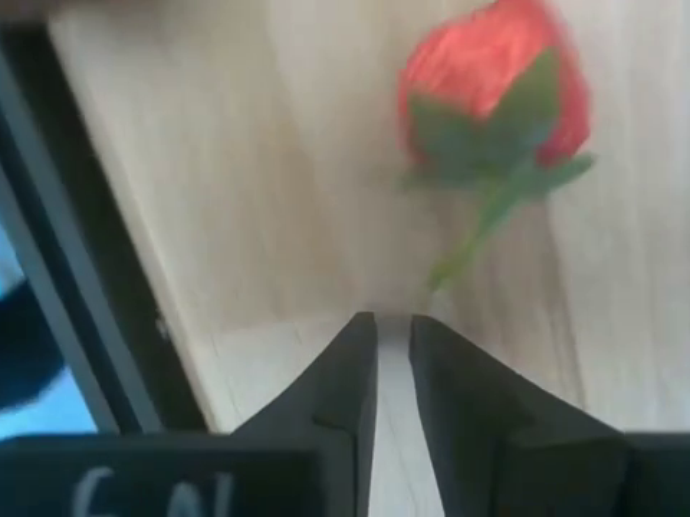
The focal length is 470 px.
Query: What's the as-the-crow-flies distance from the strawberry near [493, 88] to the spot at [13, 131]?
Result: Approximately 4.3 inches.
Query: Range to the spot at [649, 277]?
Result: Approximately 3.9 inches.
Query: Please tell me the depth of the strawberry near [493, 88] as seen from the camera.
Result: Approximately 3.6 inches.
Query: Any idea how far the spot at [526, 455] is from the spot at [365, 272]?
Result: Approximately 2.3 inches.
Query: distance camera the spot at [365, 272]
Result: Approximately 4.3 inches.
